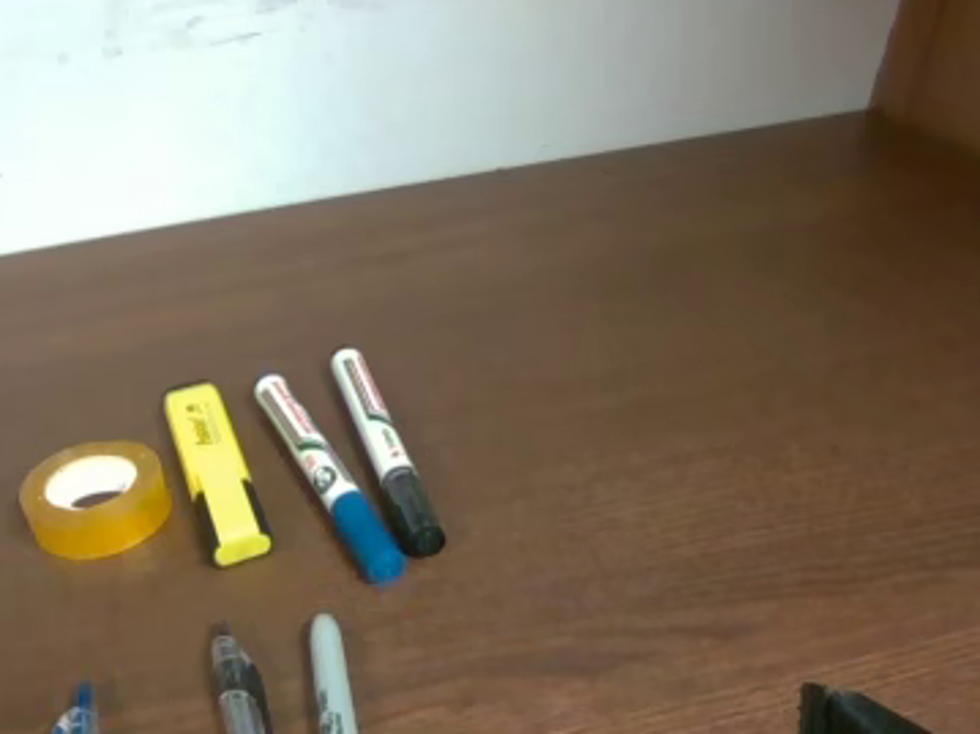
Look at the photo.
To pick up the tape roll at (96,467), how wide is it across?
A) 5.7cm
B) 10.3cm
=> A
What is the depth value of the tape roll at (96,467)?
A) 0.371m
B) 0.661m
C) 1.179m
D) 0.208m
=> A
